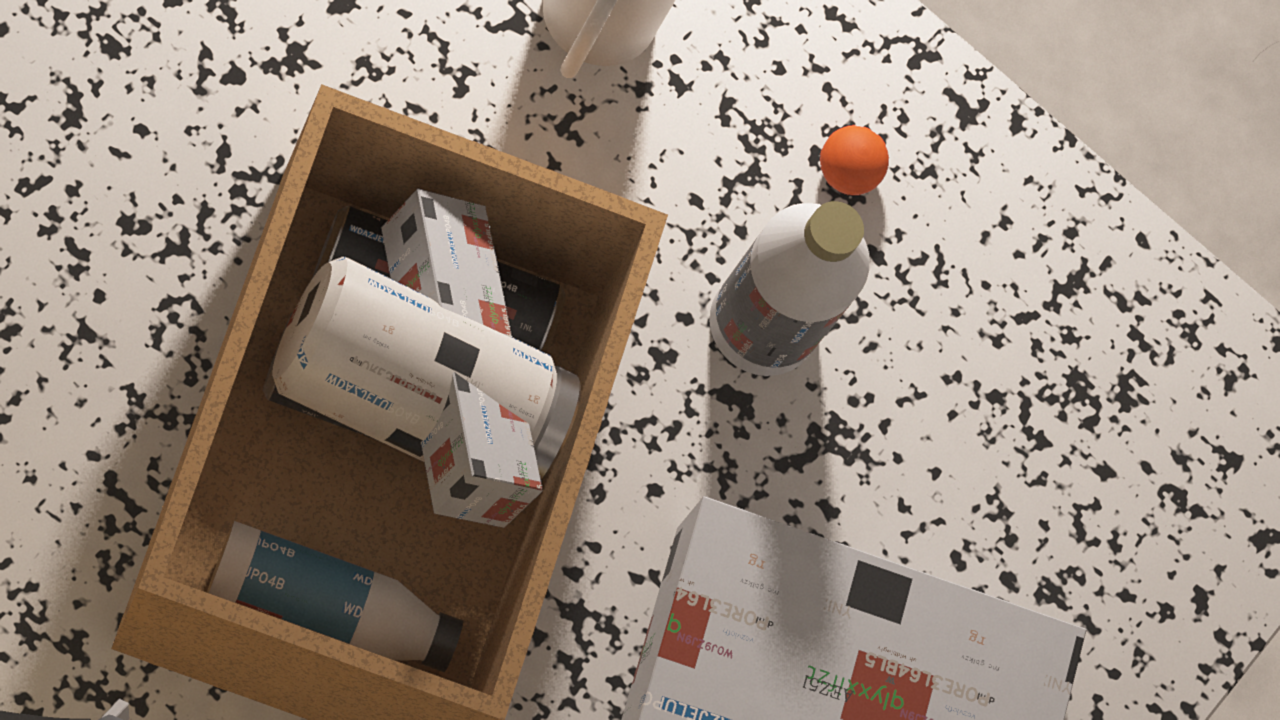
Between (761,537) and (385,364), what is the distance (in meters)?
0.243

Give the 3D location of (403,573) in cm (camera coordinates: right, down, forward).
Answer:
(-12.9, 11.7, 240.6)

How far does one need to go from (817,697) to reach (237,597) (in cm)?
31.6

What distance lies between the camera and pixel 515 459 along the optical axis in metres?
2.292

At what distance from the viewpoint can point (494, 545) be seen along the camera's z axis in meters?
2.424

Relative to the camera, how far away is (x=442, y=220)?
2.364 m

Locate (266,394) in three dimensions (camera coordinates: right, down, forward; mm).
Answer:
(-203, 19, 2395)

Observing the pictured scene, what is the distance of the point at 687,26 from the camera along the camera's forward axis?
2.556 m

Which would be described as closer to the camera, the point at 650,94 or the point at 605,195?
the point at 605,195

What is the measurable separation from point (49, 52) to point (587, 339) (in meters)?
0.341

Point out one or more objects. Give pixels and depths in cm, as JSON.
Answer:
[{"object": "jar", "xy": [409, 361], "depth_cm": 229.5}, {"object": "ball", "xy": [854, 160], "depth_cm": 251.1}]

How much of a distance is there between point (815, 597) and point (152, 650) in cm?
35.9

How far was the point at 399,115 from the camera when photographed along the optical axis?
2366 millimetres

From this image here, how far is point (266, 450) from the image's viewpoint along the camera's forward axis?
7.911 ft

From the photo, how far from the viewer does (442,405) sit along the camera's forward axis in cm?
230.2

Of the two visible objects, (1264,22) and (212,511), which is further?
(1264,22)

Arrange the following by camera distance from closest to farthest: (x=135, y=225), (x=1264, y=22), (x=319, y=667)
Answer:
(x=319, y=667), (x=135, y=225), (x=1264, y=22)

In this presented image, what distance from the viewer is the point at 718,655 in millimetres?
2369
